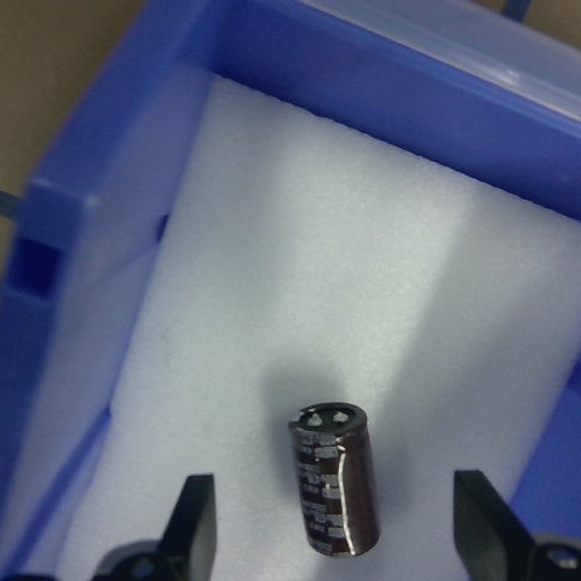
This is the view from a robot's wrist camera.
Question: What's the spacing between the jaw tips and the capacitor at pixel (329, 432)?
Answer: 0.058 m

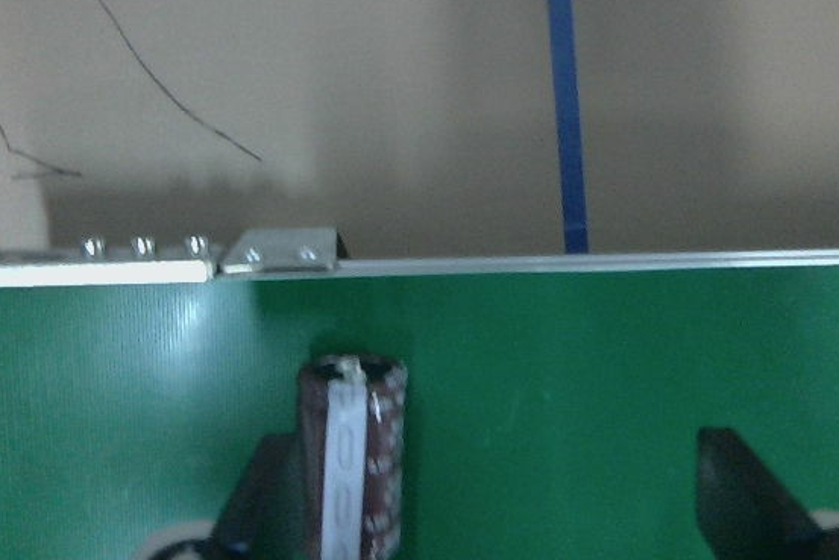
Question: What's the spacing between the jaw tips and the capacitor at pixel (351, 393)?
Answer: 0.059 m

